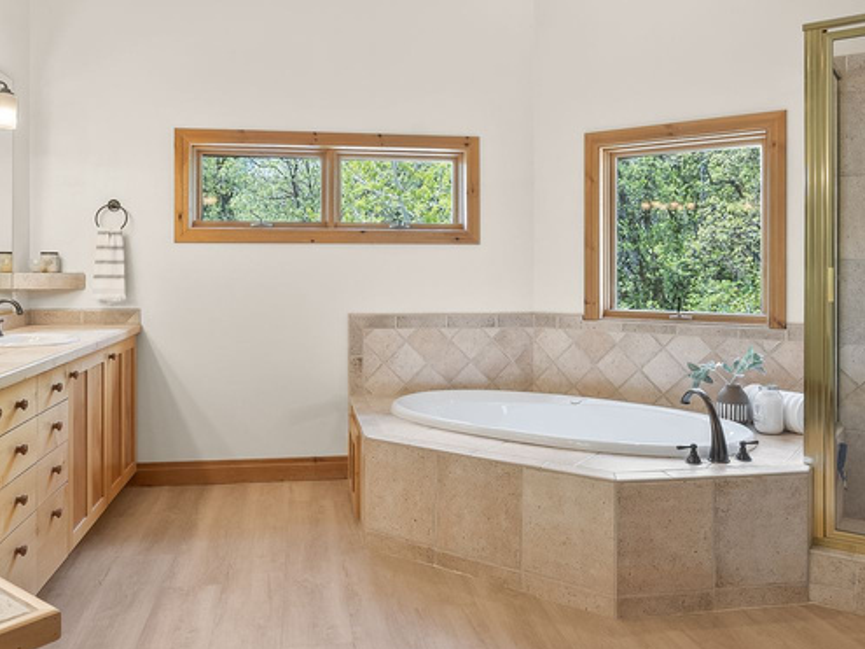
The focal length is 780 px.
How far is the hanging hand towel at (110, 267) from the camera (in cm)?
401.6
